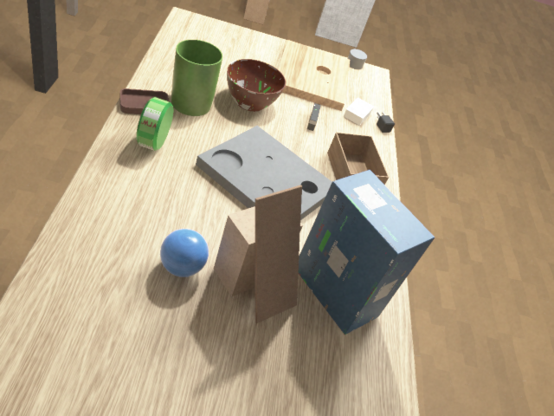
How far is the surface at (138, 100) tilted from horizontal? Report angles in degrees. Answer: 0°.
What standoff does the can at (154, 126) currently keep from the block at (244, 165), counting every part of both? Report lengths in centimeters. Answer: 6.6 cm.
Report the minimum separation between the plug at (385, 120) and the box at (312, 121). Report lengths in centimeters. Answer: 13.2 cm.
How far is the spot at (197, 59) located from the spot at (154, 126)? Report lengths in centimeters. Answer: 21.9 cm.
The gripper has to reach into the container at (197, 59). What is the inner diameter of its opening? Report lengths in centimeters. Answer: 8.0 cm.
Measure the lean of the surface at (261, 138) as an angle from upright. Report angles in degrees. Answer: 90°.
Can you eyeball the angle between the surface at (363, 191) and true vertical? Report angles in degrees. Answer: 90°.
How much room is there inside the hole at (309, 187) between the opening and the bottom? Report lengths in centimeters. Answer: 1.8 cm.
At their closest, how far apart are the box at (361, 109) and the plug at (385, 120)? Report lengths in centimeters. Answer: 1.3 cm.
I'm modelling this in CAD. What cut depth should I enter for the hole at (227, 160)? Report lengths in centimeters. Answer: 0.8 cm.
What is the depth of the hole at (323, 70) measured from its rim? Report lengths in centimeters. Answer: 1.3 cm.
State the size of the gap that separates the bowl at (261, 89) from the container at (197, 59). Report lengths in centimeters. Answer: 2.4 cm.
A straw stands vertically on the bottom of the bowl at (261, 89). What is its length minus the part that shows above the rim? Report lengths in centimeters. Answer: 6.0 cm.
